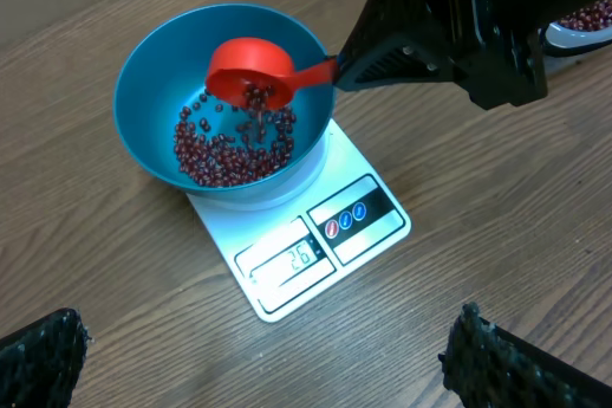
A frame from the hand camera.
<question>Side offset from my fingertips to the small white scale @ (305,248)? [centimetres] Round it.</question>
<answer>3 cm right.</answer>
<question>By how much should the gripper move forward to bring its tips level with the red scoop @ (252,70)? [centimetres] Round it.</question>
<answer>Close to 19 cm.</answer>
<question>For alignment with the light blue bowl @ (148,95), what lateral step should the arm take? [centimetres] Round it.</question>
<answer>Around 10 cm left.</answer>
<question>Which side would I find the red scoop @ (252,70) on relative to my fingers, left or right?</question>
<answer>Confirmed: left.</answer>
